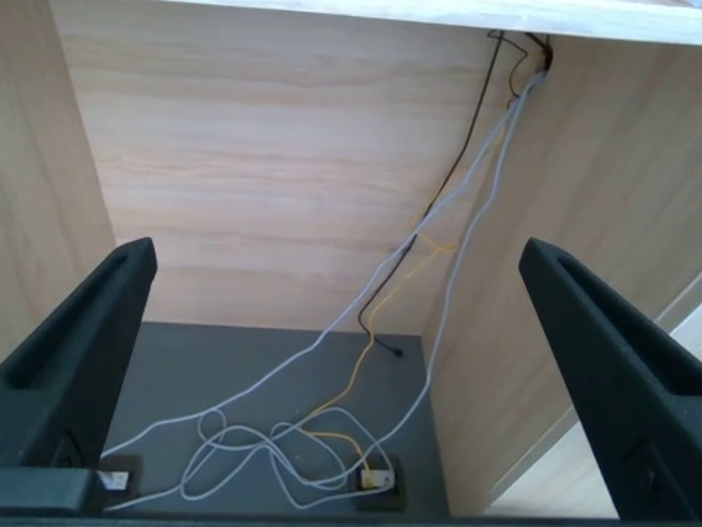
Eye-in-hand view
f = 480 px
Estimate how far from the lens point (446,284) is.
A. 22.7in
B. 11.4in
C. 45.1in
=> C. 45.1in
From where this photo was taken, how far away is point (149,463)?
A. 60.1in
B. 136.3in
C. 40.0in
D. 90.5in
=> C. 40.0in
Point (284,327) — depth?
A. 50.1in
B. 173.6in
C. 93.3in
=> A. 50.1in
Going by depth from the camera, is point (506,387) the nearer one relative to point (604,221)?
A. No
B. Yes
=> A. No
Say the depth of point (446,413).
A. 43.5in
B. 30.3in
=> A. 43.5in
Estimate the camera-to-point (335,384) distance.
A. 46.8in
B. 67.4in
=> A. 46.8in
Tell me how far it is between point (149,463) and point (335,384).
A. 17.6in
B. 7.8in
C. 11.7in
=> A. 17.6in
